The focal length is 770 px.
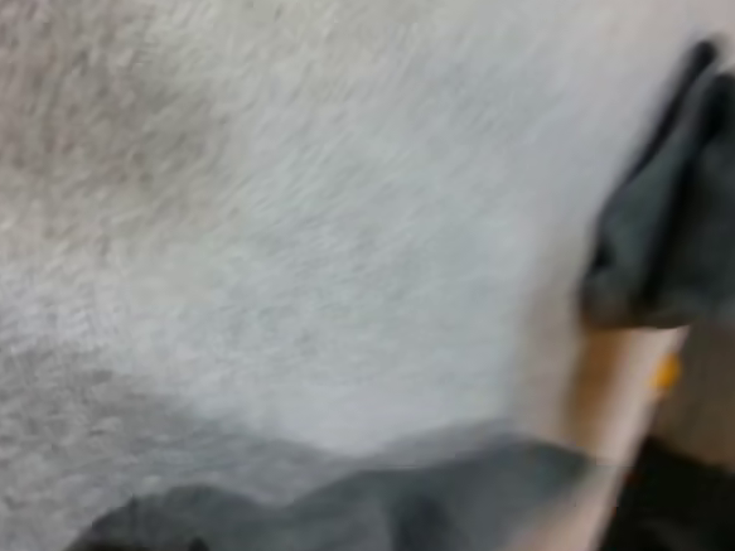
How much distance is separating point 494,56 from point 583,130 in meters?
0.094

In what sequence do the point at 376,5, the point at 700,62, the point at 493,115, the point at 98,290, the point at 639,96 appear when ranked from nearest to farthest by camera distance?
the point at 98,290 < the point at 376,5 < the point at 493,115 < the point at 639,96 < the point at 700,62

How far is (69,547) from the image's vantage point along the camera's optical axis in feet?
0.536

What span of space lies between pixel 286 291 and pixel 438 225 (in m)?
0.068

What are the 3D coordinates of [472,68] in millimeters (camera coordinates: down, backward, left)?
(-58, -219, -30)

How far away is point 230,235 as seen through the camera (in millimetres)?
165

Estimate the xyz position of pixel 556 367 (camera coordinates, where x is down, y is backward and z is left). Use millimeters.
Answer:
(50, -414, -103)

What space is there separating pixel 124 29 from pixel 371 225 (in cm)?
9.5

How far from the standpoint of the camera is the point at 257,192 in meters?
0.167

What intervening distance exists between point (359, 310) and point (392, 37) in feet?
0.252

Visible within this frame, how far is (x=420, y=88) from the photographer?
202mm

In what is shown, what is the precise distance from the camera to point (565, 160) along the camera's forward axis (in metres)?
0.305

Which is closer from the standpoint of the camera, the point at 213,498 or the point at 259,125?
the point at 259,125

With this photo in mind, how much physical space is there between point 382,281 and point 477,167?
52mm

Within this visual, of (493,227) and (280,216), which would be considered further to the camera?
(493,227)

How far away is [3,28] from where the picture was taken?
111mm

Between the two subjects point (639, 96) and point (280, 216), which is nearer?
point (280, 216)

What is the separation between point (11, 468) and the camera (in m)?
0.143

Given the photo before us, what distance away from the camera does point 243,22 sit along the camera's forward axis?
0.146m

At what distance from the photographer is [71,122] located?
125 mm

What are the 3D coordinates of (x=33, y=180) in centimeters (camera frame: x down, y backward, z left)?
(-1.5, -12.4, 5.2)

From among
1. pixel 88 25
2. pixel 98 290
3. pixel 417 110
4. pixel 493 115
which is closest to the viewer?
pixel 88 25
